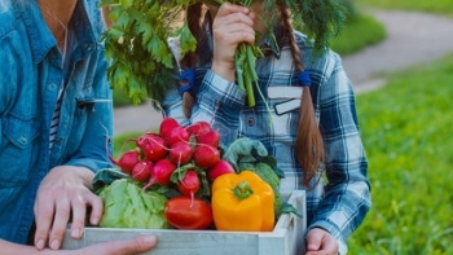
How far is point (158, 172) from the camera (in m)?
2.404
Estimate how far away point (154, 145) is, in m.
2.449
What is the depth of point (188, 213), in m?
2.346
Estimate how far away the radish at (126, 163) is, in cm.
251.0
